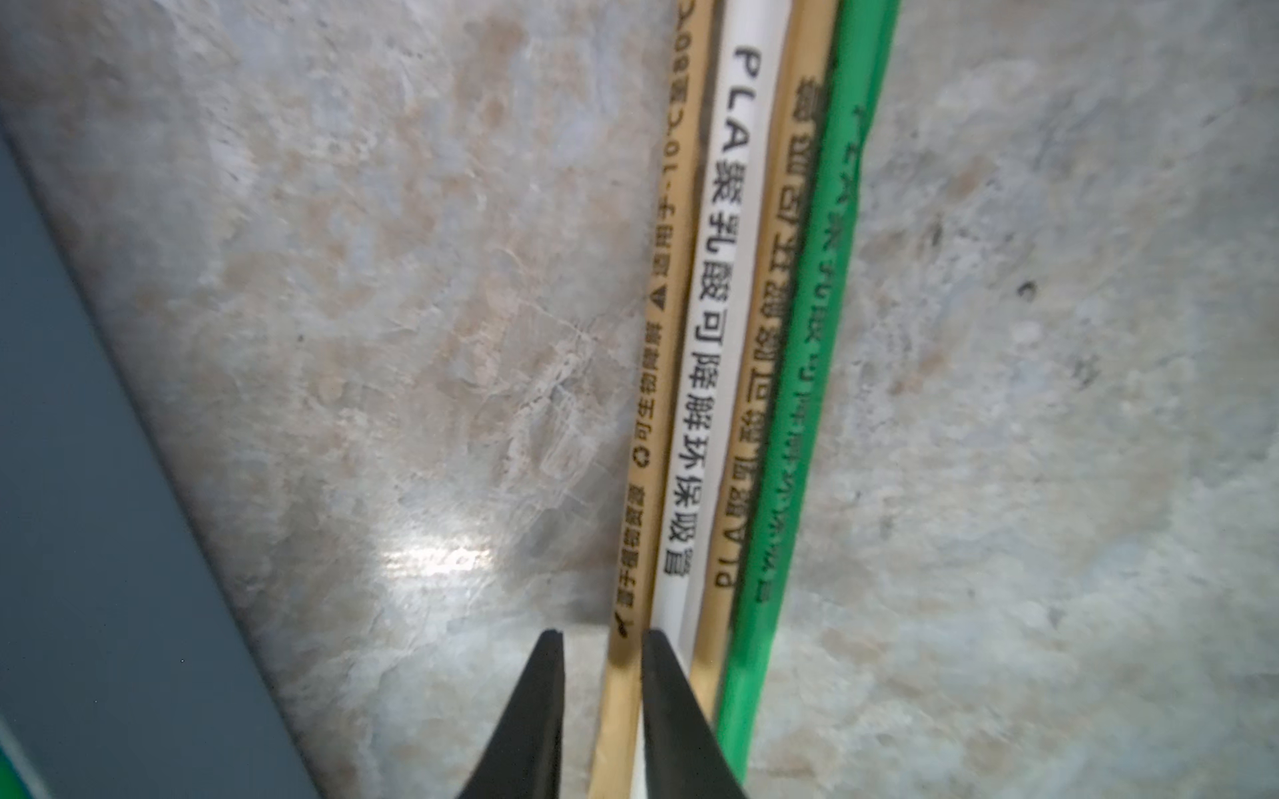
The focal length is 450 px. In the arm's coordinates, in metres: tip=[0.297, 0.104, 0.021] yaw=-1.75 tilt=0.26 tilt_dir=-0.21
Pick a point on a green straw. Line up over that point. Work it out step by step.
Green straw: pixel (825, 345)
Where the gripper would land: (623, 644)
Error right in the image ≈ 0.039 m
Error up in the image ≈ 0.061 m
Image right, in the arm's axes = (cos(yaw), sin(yaw)) = (cos(-1.75), sin(-1.75)) = (-0.178, -0.984)
Image up, in the arm's axes = (-sin(yaw), cos(yaw)) = (0.984, -0.178)
Move = error right × image right + error up × image up = 0.039 × (-0.178, -0.984) + 0.061 × (0.984, -0.178) = (0.053, -0.049) m
Target = tip + move = (0.297, 0.104) + (0.053, -0.049) = (0.350, 0.055) m
Distance to move = √(0.053² + (-0.049)²) = 0.072 m
Already lined up (within 0.02 m)? 0.072 ≥ 0.02, so no
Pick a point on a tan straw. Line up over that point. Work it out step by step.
Tan straw: pixel (656, 345)
Where the gripper would land: (623, 644)
Error right in the image ≈ 0.006 m
Error up in the image ≈ 0.061 m
Image right, in the arm's axes = (cos(yaw), sin(yaw)) = (cos(-1.75), sin(-1.75)) = (-0.178, -0.984)
Image up, in the arm's axes = (-sin(yaw), cos(yaw)) = (0.984, -0.178)
Move = error right × image right + error up × image up = 0.006 × (-0.178, -0.984) + 0.061 × (0.984, -0.178) = (0.059, -0.017) m
Target = tip + move = (0.297, 0.104) + (0.059, -0.017) = (0.356, 0.087) m
Distance to move = √(0.059² + (-0.017)²) = 0.061 m
Already lined up (within 0.02 m)? 0.061 ≥ 0.02, so no
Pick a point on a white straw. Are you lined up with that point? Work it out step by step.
White straw: pixel (719, 311)
Where the gripper would land: (623, 644)
Error right in the image ≈ 0.017 m
Error up in the image ≈ 0.066 m
Image right, in the arm's axes = (cos(yaw), sin(yaw)) = (cos(-1.75), sin(-1.75)) = (-0.178, -0.984)
Image up, in the arm's axes = (-sin(yaw), cos(yaw)) = (0.984, -0.178)
Move = error right × image right + error up × image up = 0.017 × (-0.178, -0.984) + 0.066 × (0.984, -0.178) = (0.062, -0.028) m
Target = tip + move = (0.297, 0.104) + (0.062, -0.028) = (0.359, 0.076) m
Distance to move = √(0.062² + (-0.028)²) = 0.068 m
Lined up (within 0.02 m)? 0.068 ≥ 0.02, so no
